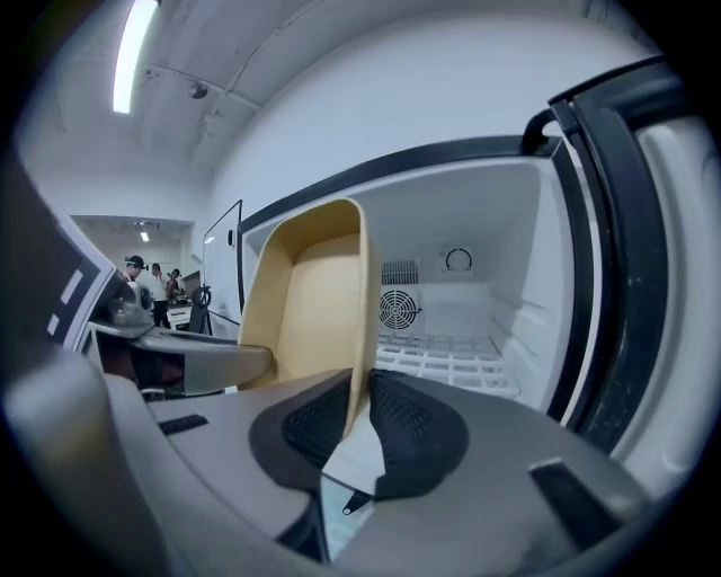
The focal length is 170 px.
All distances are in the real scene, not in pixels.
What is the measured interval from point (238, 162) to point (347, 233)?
2.281 metres

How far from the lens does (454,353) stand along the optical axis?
0.231 m

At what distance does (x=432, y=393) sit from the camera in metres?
0.065

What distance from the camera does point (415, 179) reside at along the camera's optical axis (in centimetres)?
11.9

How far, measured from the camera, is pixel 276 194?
0.983 meters

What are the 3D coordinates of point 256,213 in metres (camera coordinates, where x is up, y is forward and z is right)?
(0.107, 0.215, -0.155)

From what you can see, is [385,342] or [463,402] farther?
[385,342]

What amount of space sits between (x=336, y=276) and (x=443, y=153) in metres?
0.133

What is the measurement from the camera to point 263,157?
1.096 m

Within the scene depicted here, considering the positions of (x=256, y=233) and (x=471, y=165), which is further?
(x=256, y=233)

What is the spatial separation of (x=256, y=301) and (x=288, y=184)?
1064 millimetres

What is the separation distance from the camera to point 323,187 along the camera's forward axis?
0.511 ft

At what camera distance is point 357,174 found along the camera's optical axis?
0.137 meters

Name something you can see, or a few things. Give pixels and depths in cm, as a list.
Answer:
- round fan [397,309]: 33.9 cm

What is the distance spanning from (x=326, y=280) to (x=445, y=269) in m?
0.239

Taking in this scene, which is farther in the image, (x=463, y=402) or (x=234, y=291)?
(x=234, y=291)

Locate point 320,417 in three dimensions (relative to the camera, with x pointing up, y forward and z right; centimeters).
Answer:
(-6.3, 6.8, -2.0)

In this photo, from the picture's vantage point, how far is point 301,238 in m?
0.158
